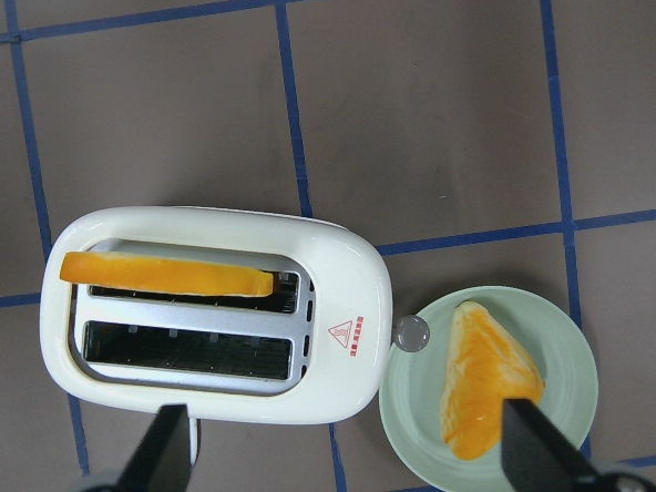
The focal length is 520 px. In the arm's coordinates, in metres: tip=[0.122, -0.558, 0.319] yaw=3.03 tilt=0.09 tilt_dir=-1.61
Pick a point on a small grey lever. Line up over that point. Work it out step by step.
Small grey lever: pixel (409, 334)
Spot straight below the gripper: (325, 315)
Error right in the image ≈ 0.055 m
Error up in the image ≈ -0.017 m
Image right, in the arm's axes = (cos(yaw), sin(yaw)) = (cos(3.03), sin(3.03)) = (-0.994, 0.111)
Image up, in the arm's axes = (-sin(yaw), cos(yaw)) = (-0.111, -0.994)
Move = error right × image right + error up × image up = 0.055 × (-0.994, 0.111) + (-0.017) × (-0.111, -0.994) = (-0.053, 0.023) m
Target = tip + move = (0.122, -0.558) + (-0.053, 0.023) = (0.069, -0.535) m
Distance to move = √((-0.053)² + 0.023²) = 0.058 m
Lined up before the move (within 0.02 m)? 0.058 ≥ 0.02, so no
